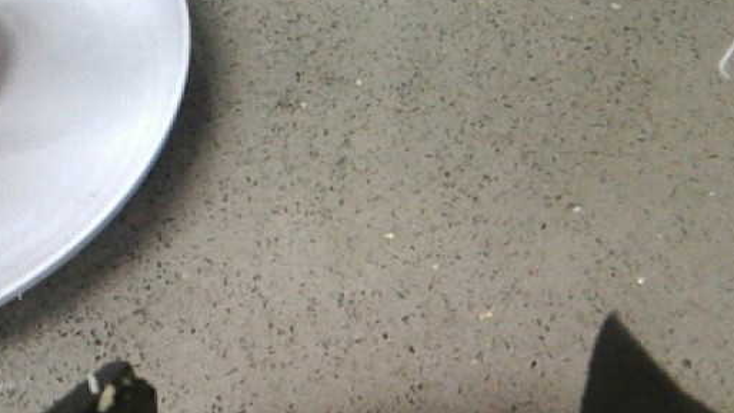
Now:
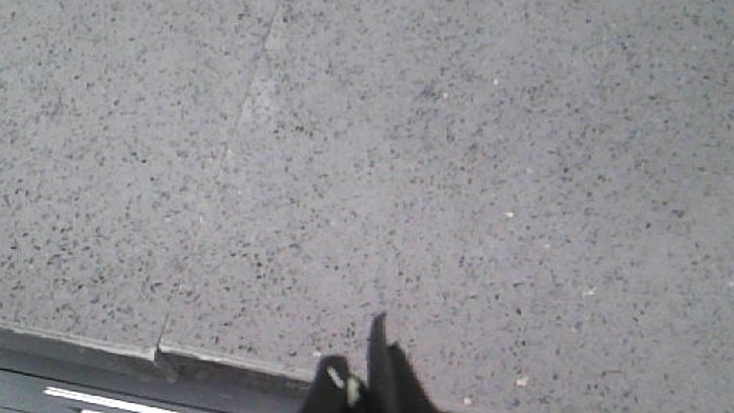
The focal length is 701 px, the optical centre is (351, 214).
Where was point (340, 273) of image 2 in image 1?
[198, 337]
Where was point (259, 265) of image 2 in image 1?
[97, 342]
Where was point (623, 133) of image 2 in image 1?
[505, 123]
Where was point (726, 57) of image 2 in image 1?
[606, 23]
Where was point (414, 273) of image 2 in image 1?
[287, 323]
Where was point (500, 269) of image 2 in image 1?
[386, 302]
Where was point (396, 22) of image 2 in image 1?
[238, 25]
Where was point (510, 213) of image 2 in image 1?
[391, 234]
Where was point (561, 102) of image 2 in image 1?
[434, 96]
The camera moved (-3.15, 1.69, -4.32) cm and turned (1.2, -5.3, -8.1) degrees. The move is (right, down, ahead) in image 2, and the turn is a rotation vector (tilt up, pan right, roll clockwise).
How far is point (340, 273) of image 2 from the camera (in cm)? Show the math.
In image 1: (198, 337)
Lens distortion: small
Without the rotation = (198, 337) rotated by (-1.2, 5.3, 8.1) degrees = (248, 332)
Parallax in x = 248 - 340 = -92 px
Pixels from centre = 248 - 351 = -103 px
Depth = (focal length · move right - pixels from centre · move ahead) / parallax = (701 · (-3.15) - (-103) · (-4.32)) / (-92) = (-2208.15 - 444.96) / (-92) = -2653.11 / (-92) = 28.8 cm
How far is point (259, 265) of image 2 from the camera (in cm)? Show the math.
In image 1: (97, 342)
Lens distortion: small
Without the rotation = (97, 342) rotated by (-1.2, 5.3, 8.1) degrees = (151, 322)
Parallax in x = 151 - 259 = -108 px
Pixels from centre = 151 - 351 = -200 px
Depth = (focal length · move right - pixels from centre · move ahead) / parallax = (701 · (-3.15) - (-200) · (-4.32)) / (-108) = (-2208.15 - 864) / (-108) = -3072.15 / (-108) = 28.4 cm
